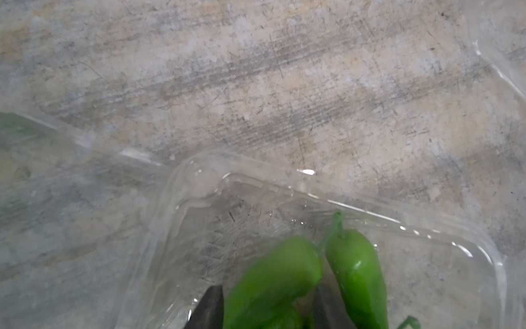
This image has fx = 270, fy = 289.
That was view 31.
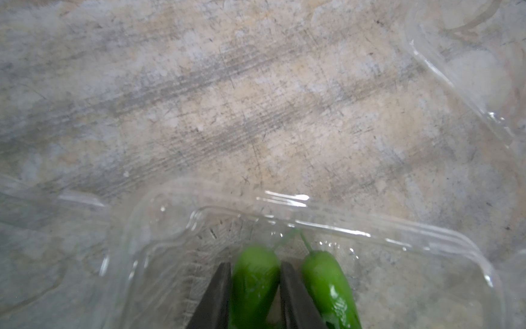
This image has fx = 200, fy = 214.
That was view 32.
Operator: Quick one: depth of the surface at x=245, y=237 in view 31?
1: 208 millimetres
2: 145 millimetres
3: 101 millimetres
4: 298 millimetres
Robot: 2
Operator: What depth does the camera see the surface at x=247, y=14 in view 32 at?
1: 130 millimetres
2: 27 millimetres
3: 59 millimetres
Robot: 1
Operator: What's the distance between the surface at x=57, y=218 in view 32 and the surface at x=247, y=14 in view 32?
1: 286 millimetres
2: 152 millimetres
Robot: 2
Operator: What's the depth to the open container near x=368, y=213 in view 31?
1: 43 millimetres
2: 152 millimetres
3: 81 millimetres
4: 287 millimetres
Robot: 2
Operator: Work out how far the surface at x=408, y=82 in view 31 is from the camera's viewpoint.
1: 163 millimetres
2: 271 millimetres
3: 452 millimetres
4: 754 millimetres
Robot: 1
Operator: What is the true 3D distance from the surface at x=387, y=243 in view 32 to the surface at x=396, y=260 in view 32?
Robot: 11 millimetres
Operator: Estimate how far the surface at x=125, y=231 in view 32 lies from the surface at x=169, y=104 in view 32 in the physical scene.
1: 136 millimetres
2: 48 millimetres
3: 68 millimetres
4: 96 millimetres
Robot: 3
